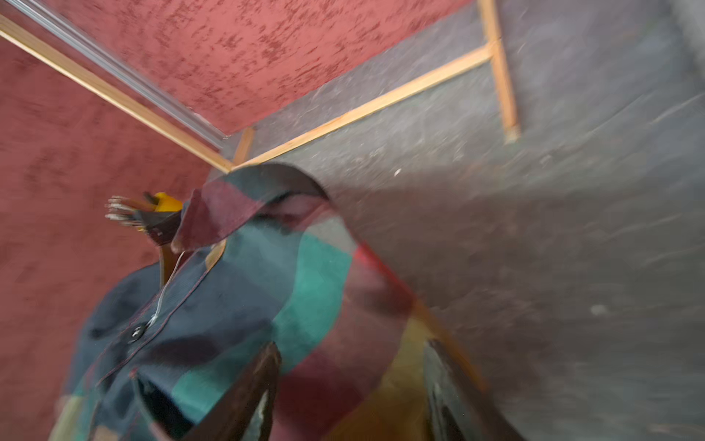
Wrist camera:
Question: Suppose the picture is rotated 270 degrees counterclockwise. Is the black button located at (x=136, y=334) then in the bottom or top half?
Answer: Top.

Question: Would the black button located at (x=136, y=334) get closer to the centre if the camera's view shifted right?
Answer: No.

